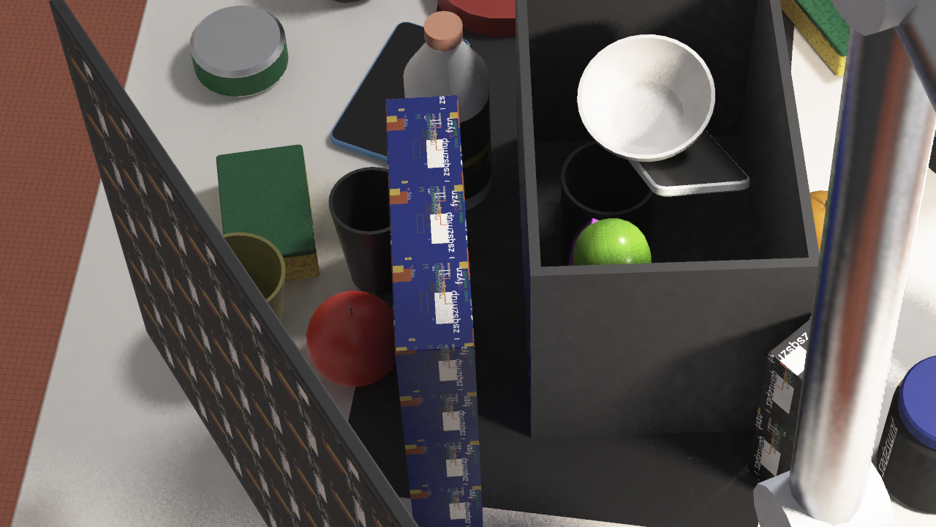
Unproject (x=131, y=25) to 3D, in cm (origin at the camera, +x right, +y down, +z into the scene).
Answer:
(-47.4, -33.5, 274.2)

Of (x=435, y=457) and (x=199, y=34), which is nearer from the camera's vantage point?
(x=435, y=457)

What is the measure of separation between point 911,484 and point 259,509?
486 mm

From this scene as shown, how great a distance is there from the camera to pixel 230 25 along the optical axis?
5.690 ft

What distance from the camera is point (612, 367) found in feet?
4.723

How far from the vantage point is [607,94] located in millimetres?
1532

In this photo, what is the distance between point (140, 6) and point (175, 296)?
1609 mm

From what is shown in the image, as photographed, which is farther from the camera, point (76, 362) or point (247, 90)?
point (247, 90)

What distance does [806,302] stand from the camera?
137.5 centimetres

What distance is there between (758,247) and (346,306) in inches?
13.53

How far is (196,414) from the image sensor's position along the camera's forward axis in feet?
5.060

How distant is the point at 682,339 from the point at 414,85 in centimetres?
30.8

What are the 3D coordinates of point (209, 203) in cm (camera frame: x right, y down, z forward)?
(-22.1, -5.1, 166.3)

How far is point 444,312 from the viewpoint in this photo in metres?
1.263

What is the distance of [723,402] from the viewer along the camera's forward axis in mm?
1483

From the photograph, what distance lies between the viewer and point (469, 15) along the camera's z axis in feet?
5.740

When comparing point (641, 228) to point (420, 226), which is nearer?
point (420, 226)
